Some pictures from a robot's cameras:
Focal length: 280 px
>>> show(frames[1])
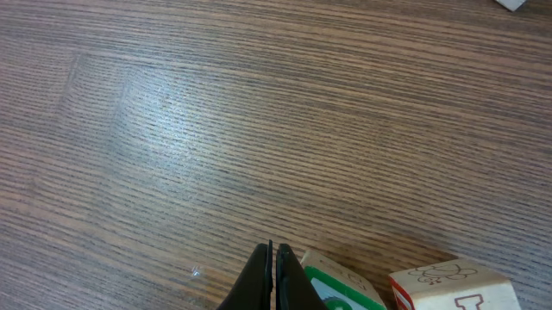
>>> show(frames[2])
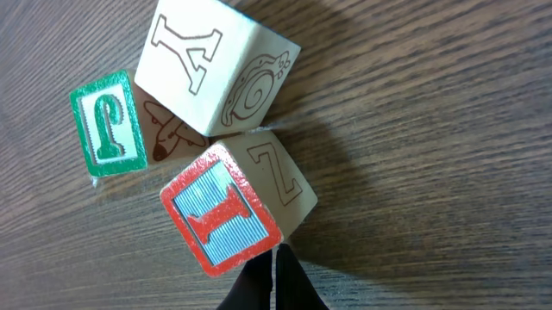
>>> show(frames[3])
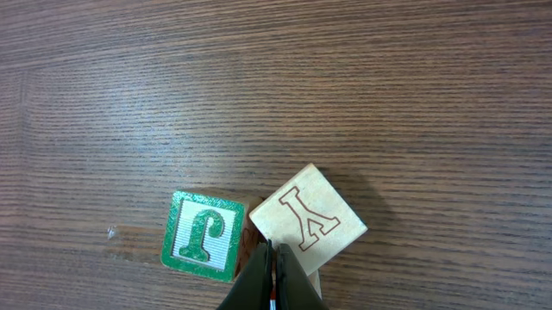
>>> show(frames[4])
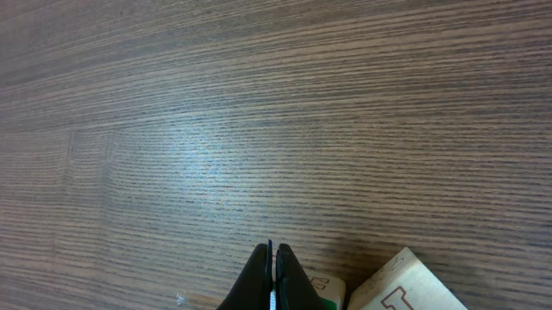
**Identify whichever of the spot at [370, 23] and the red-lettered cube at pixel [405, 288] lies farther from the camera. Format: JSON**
{"estimate": "spot at [370, 23]"}

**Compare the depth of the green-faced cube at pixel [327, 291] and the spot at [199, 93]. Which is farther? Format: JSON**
{"estimate": "spot at [199, 93]"}

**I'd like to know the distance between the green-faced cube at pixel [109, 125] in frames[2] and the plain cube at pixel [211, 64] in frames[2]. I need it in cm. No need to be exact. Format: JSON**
{"estimate_cm": 4}

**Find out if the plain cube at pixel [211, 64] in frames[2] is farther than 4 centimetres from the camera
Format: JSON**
{"estimate": true}

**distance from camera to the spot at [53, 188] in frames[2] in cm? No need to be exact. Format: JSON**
{"estimate_cm": 16}

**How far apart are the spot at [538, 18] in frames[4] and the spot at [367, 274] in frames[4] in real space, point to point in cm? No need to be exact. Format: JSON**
{"estimate_cm": 12}

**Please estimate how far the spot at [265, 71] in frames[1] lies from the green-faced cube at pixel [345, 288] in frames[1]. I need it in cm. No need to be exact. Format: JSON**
{"estimate_cm": 10}

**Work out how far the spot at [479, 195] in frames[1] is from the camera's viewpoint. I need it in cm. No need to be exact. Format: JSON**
{"estimate_cm": 12}

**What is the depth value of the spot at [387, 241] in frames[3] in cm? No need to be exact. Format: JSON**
{"estimate_cm": 12}

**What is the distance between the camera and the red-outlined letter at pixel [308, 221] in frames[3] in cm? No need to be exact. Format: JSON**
{"estimate_cm": 10}

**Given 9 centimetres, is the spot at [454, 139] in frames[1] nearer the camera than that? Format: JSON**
{"estimate": false}

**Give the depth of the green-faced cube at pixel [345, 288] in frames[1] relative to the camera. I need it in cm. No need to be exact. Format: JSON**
{"estimate_cm": 9}

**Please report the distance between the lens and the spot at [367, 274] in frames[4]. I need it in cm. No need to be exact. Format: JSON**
{"estimate_cm": 12}

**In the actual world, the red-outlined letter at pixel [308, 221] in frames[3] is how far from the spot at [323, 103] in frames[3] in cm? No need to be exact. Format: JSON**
{"estimate_cm": 6}

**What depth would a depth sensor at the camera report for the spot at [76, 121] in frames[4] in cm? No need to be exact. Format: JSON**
{"estimate_cm": 19}

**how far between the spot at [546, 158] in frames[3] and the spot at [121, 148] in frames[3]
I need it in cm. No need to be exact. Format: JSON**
{"estimate_cm": 19}

